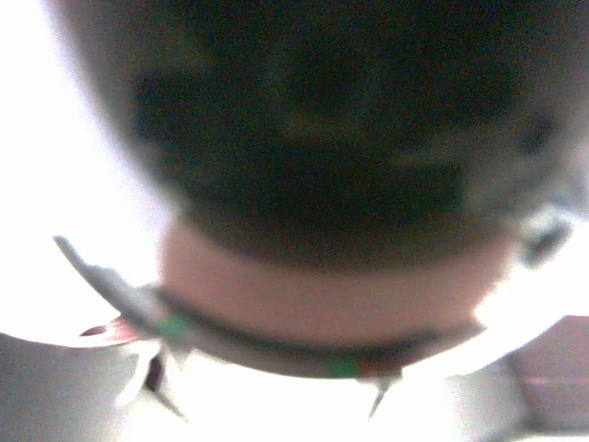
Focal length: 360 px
(1) From the camera, how far is pixel <57, 418>? Answer in centimeters. Just the number.
Solution: 4.9
(2) Compared with pixel <112, 388>, is pixel <524, 378> closer to the camera?
Solution: Yes.
(3) Find the distance between pixel <57, 418> and pixel <112, 388>. Answer in centimeters. Just the number.
Solution: 0.9
(4) Depth estimate for pixel <513, 413>, please. Answer in centimeters. Just the number.
Solution: 3.3
(5) distance from camera to pixel <71, 393>? Answer in centimeters. Just the number.
Solution: 5.1
(6) Depth to pixel <553, 413>, please. Answer in centimeters. Just the number.
Solution: 3.0
